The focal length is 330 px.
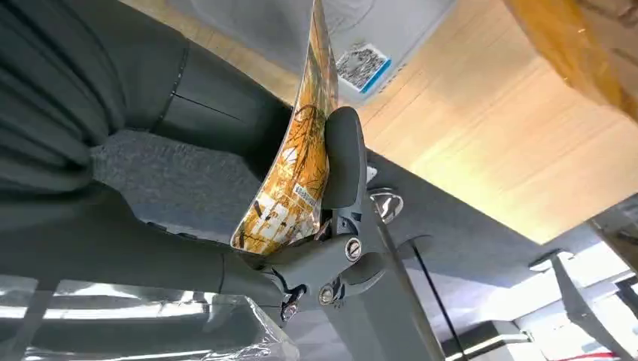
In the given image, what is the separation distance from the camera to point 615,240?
5.991 feet

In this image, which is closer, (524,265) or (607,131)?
(607,131)

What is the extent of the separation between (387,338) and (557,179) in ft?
2.452

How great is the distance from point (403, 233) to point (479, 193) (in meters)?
1.714

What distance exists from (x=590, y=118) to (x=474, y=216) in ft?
6.303

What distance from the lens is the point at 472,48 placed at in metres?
0.203

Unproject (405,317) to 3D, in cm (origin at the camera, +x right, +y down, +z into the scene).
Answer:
(27.4, 43.4, 104.0)

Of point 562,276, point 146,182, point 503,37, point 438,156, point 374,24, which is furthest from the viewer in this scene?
point 562,276

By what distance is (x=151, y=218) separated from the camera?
1.322 metres

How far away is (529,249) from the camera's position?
2.775m

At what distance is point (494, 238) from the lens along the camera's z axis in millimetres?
2408

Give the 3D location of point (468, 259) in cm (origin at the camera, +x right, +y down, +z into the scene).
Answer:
(118.8, 61.7, 258.8)

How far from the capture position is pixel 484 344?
4.564 meters

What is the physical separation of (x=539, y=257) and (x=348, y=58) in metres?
3.592

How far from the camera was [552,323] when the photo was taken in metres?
4.454

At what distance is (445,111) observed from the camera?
0.237 meters

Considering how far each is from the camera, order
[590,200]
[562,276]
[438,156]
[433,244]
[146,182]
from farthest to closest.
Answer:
[562,276]
[433,244]
[146,182]
[590,200]
[438,156]

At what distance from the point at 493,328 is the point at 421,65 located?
5.598 m

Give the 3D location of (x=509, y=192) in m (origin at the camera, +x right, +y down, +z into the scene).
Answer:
(0.204, 0.011, 0.347)

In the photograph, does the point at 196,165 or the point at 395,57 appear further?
the point at 196,165

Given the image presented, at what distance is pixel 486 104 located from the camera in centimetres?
24.1

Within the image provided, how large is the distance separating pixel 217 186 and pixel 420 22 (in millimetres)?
1233

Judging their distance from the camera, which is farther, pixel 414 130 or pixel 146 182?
pixel 146 182
